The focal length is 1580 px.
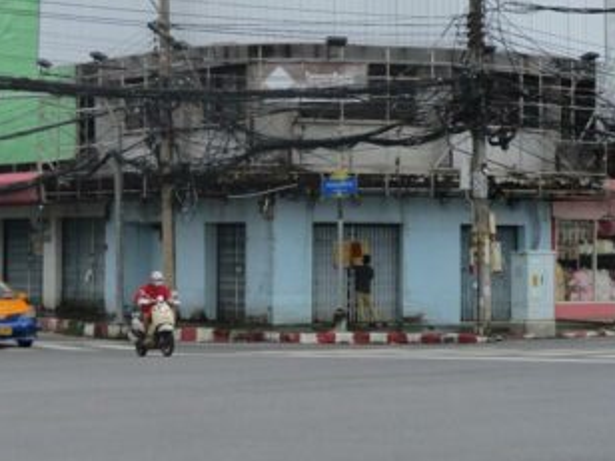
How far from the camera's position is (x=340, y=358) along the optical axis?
2966cm

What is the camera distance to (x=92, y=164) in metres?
43.2

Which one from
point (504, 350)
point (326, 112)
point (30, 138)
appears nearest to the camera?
point (504, 350)

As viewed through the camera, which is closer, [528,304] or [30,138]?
[528,304]

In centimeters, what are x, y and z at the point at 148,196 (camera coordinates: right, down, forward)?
(-431, -92, 4274)

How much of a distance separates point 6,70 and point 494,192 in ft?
57.2

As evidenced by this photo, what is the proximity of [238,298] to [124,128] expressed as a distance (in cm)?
613

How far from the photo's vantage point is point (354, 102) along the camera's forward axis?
4004cm

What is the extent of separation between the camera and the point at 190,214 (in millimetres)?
42263

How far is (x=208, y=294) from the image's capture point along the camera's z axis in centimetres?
4226

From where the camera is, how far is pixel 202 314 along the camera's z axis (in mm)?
42180

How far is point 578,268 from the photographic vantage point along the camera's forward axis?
152 ft

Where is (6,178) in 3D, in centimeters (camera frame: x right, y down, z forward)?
(-917, -157, 4773)

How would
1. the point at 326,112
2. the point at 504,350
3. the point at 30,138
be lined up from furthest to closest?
the point at 30,138 → the point at 326,112 → the point at 504,350

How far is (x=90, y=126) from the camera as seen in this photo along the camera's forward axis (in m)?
47.2

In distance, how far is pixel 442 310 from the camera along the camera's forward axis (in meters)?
42.0

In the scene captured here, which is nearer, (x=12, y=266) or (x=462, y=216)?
(x=462, y=216)

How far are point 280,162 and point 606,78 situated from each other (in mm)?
11757

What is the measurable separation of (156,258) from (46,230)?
195 inches

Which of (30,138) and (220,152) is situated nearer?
(220,152)

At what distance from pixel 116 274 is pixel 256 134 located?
5.46 m

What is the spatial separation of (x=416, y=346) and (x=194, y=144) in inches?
366

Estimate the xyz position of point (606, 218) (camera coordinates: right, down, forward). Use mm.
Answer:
(8743, -362, 46783)
